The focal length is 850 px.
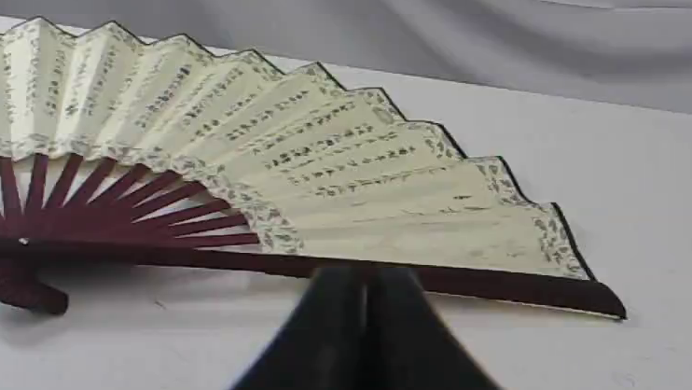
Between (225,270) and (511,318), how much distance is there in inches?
5.97

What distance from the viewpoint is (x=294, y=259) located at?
43.1 centimetres

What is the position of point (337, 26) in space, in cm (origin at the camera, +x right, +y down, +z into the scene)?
(-1.6, -29.4, 145.2)

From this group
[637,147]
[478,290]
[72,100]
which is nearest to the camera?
[478,290]

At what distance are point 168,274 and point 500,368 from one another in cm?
17.1

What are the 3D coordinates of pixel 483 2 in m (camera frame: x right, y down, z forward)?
(0.238, -0.332, 1.428)

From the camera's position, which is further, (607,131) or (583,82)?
(583,82)

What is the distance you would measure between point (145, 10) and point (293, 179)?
1.03 m

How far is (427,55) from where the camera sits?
4.863 ft

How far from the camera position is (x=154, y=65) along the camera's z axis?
62.0 centimetres

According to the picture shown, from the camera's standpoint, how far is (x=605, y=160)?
61.2 cm

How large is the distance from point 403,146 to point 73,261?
0.23 metres

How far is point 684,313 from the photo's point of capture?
473 mm

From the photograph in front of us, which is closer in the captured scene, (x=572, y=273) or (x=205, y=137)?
(x=572, y=273)

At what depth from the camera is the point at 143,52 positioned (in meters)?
0.64

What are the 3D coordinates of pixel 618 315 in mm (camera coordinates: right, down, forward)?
(147, 65, 461)

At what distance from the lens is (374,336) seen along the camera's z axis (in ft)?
0.31

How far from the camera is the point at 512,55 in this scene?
148.2 centimetres

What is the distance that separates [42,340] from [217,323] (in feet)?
0.26

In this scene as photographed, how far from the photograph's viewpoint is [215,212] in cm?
46.1

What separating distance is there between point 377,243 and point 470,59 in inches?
42.41

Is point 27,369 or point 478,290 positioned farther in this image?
point 478,290

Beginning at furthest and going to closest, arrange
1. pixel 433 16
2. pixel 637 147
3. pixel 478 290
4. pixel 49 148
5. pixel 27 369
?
pixel 433 16, pixel 637 147, pixel 49 148, pixel 478 290, pixel 27 369
